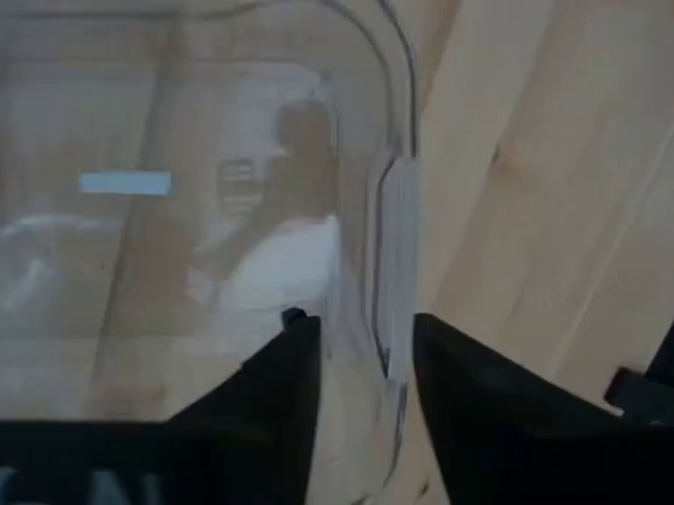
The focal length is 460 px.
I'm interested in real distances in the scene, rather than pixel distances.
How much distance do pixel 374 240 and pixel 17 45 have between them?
8.17 inches

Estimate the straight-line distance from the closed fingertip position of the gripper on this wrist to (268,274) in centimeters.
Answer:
15.8

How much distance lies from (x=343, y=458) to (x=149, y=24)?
10.88 inches

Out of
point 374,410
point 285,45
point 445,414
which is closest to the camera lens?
point 445,414

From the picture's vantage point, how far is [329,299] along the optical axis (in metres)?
0.27

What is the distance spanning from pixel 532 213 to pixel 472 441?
0.717 feet

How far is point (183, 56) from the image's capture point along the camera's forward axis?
0.23m

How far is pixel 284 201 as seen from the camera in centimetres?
25.0

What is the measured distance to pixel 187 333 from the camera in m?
0.27

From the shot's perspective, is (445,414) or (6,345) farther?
(6,345)

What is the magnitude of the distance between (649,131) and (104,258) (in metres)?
0.32

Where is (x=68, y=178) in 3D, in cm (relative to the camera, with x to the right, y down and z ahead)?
(-14.3, -3.9, 24.0)

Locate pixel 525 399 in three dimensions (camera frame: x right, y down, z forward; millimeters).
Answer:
(27, 21, 66)

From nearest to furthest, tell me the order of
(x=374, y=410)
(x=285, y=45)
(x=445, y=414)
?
(x=445, y=414) → (x=285, y=45) → (x=374, y=410)

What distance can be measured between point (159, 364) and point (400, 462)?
168 mm

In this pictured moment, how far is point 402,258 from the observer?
0.869ft

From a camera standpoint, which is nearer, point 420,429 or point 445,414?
point 445,414

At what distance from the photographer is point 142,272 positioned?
0.25 m

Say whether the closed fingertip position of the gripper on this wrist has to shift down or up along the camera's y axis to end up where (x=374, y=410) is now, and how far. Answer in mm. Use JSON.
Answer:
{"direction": "down", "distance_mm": 80}

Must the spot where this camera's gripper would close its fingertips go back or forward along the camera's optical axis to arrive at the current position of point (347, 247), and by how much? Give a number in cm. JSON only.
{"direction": "forward", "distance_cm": 14.9}

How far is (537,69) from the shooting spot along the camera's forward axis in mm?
245

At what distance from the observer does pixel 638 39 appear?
24.6cm

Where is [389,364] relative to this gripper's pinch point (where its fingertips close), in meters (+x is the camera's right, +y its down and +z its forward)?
(0.023, 0.049, 0.170)

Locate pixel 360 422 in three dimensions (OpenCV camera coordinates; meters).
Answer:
(0.015, 0.109, 0.289)

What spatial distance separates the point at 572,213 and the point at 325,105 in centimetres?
15.6

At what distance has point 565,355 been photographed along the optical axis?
0.949 ft

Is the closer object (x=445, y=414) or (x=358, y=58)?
(x=445, y=414)
